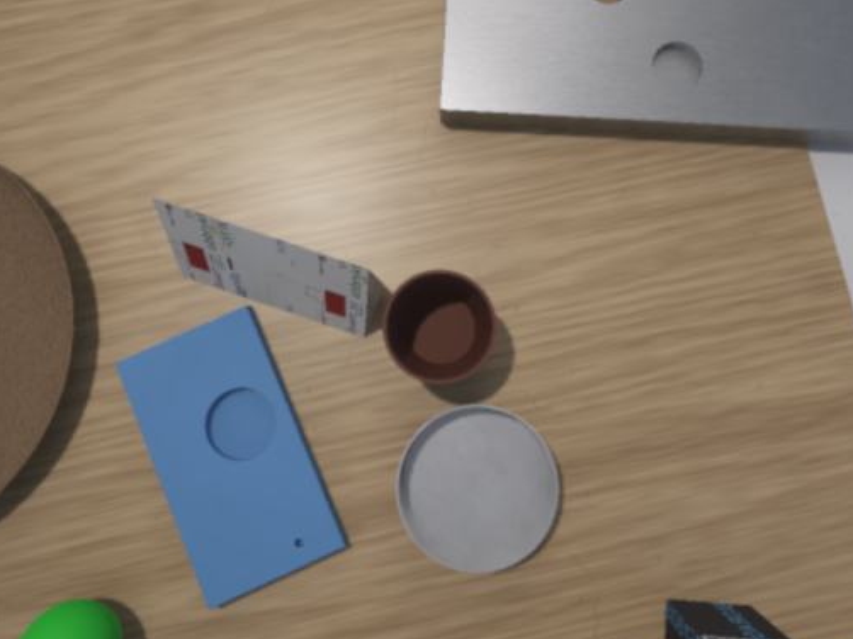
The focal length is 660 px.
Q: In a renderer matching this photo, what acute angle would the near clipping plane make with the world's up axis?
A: 86°
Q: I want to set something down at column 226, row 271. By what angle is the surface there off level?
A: 64°
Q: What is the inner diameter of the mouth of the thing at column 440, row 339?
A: 4.5 centimetres
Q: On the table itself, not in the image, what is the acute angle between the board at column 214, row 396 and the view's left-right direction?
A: 66°
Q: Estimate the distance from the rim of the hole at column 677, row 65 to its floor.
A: 0.6 centimetres
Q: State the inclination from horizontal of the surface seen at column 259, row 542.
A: 0°
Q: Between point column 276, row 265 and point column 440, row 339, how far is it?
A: 8.5 centimetres
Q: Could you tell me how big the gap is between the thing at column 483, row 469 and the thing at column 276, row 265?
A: 5.1 centimetres
